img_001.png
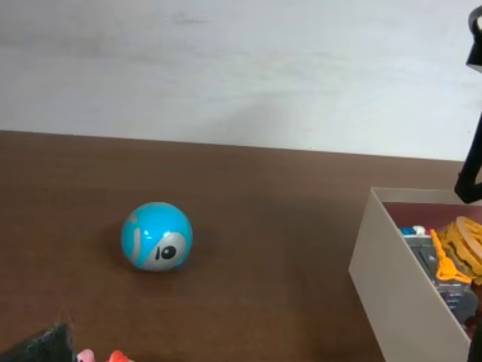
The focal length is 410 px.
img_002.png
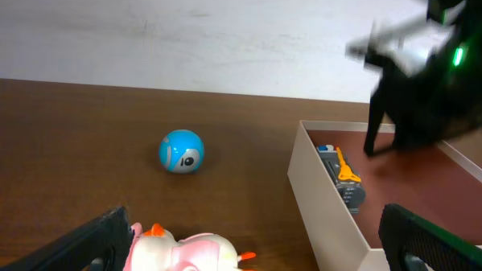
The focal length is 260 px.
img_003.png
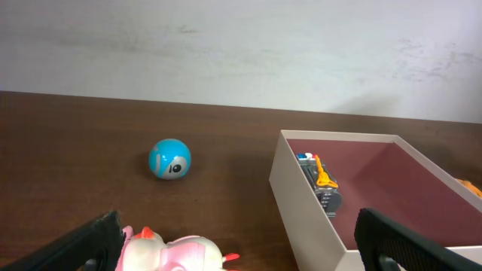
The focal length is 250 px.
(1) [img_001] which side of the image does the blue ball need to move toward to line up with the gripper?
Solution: right
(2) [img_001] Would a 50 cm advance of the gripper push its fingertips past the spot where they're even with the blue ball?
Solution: yes
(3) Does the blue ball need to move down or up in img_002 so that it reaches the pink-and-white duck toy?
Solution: down
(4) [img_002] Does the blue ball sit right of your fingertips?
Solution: no
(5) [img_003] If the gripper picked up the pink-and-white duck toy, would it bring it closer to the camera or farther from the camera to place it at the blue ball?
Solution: farther
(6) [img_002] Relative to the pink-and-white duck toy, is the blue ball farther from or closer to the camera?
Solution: farther
